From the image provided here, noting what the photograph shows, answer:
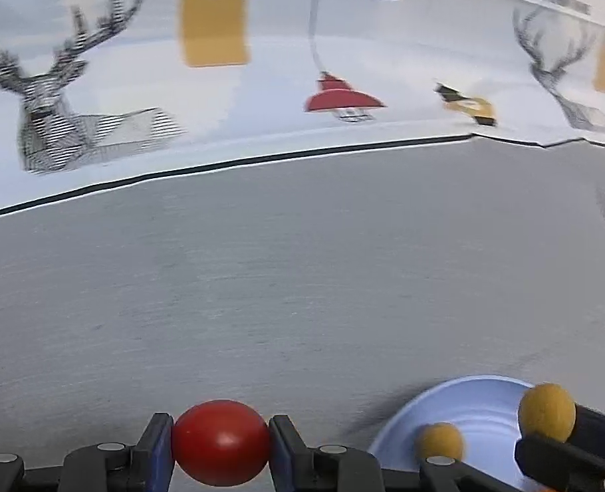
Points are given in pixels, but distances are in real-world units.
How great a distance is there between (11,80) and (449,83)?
0.441 meters

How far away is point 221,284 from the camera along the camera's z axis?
0.979 feet

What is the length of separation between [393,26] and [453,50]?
91 mm

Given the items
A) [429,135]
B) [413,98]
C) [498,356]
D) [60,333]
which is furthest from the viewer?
[413,98]

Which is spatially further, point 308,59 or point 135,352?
point 308,59

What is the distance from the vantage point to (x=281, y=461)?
116 mm

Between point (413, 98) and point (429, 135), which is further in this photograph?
point (413, 98)

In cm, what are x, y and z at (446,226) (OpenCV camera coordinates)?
(11.3, -1.7, 37.9)

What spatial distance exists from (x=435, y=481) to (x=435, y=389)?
0.595 ft

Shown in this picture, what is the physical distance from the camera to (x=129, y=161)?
34.0 centimetres

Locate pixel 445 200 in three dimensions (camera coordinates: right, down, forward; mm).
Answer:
(118, -39, 396)

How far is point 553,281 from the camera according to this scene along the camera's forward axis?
1.243 feet

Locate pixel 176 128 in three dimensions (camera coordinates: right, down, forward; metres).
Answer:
(-0.096, -0.094, 0.372)

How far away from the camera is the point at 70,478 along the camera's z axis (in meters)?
0.078

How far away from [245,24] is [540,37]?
1.341 feet

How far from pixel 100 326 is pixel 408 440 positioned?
0.184 meters

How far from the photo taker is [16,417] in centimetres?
21.4

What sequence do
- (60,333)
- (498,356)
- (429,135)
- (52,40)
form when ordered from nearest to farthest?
1. (60,333)
2. (498,356)
3. (52,40)
4. (429,135)

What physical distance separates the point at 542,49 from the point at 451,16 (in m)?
0.179

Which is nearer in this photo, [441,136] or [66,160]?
[66,160]

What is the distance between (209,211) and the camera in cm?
32.9

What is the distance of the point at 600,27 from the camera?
1.978 feet

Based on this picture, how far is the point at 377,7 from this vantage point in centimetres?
47.1
